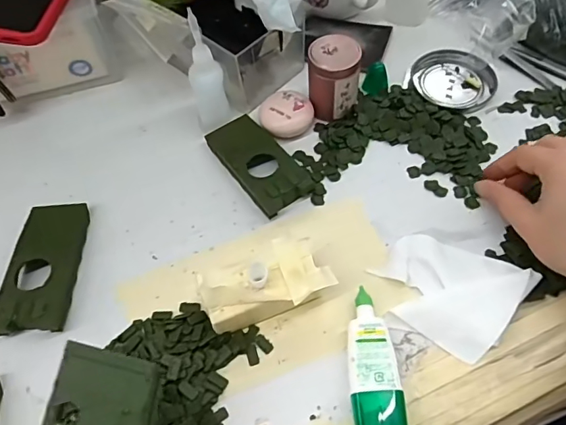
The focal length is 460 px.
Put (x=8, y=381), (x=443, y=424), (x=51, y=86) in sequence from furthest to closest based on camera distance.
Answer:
(x=51, y=86) > (x=8, y=381) > (x=443, y=424)

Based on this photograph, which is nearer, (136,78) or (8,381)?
(8,381)

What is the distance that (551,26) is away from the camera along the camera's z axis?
1.416 ft

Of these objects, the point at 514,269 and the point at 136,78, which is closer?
the point at 514,269

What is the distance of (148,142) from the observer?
434 mm

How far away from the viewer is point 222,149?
0.41 meters

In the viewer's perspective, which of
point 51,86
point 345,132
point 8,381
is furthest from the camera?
point 51,86

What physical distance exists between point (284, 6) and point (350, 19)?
0.526ft

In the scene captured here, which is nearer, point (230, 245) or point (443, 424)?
point (443, 424)

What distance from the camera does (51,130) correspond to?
0.45 m

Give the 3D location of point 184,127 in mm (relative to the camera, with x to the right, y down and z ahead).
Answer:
(-92, -80, 436)

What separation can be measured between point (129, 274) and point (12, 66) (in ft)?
0.77

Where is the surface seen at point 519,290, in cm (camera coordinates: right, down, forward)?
(16.4, 5.4, 31.8)

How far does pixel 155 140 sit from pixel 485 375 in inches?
13.05

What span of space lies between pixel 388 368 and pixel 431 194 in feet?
0.52

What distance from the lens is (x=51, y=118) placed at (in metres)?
0.46

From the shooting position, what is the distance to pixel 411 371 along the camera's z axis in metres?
0.31

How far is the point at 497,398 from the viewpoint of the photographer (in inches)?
11.75

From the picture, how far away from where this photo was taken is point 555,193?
301 mm

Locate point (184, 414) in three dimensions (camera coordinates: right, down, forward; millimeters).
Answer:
(-62, 126, 298)

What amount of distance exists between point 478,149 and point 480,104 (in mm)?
62

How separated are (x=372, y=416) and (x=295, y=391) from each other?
5.6cm

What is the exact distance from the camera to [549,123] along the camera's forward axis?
1.355 feet
